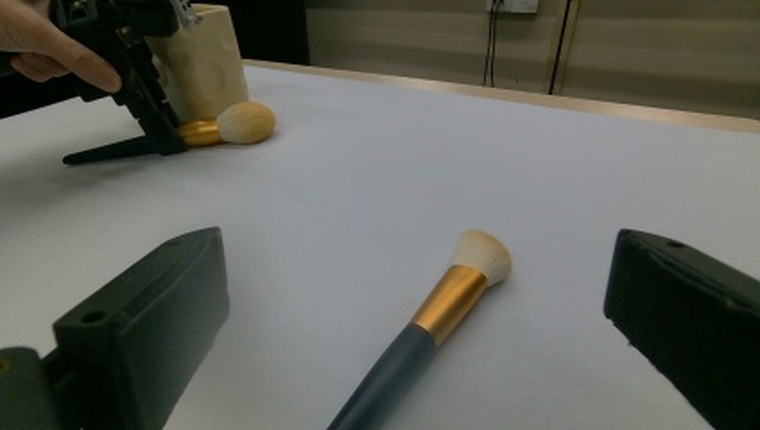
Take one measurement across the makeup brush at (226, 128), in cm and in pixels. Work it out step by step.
Physical span ≈ 3.1 cm
Opposite edges: (225, 109), (227, 141)
Span in the image = √((227 - 225)² + (141 - 109)²) = 32 px
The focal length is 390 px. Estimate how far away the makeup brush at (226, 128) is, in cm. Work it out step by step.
Distance = focal length · physical span / span in the image = 390 · 3.1 / 32 = 37.8 cm
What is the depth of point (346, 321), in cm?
19.9
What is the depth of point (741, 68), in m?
1.166
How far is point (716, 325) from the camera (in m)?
0.064
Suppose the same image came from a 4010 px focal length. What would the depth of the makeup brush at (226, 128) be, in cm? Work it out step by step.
Distance = focal length · physical span / span in the image = 4010 · 3.1 / 32 = 388.5 cm
